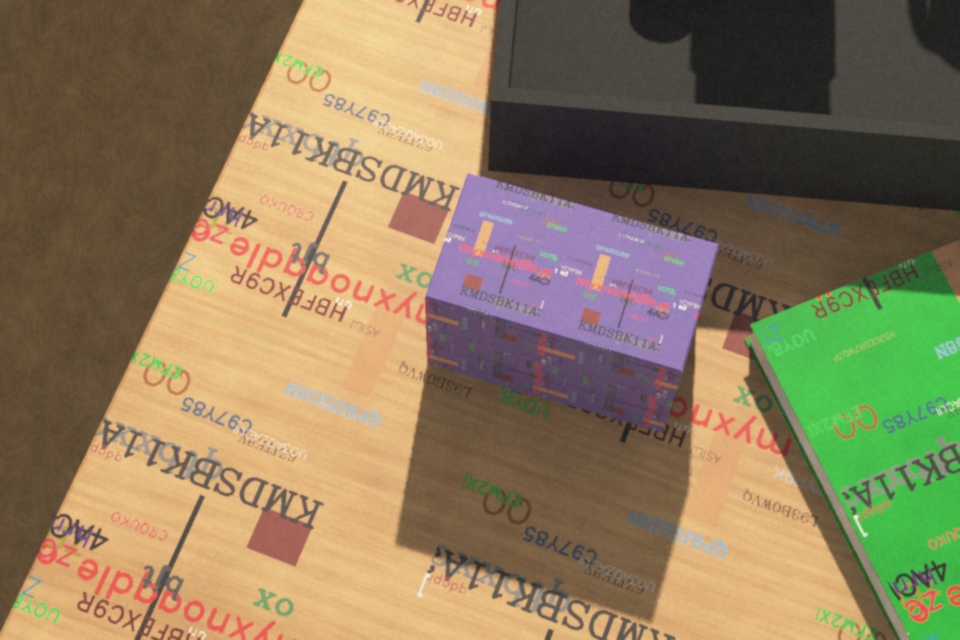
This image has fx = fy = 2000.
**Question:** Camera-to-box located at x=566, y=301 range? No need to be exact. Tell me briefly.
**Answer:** It's 87 centimeters away.

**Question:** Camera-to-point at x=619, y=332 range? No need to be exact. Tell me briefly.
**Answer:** It's 86 centimeters away.

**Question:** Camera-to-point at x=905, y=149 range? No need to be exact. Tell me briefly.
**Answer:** It's 92 centimeters away.

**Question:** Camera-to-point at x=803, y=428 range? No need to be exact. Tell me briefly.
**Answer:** It's 92 centimeters away.

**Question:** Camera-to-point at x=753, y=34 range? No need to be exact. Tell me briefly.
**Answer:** It's 101 centimeters away.

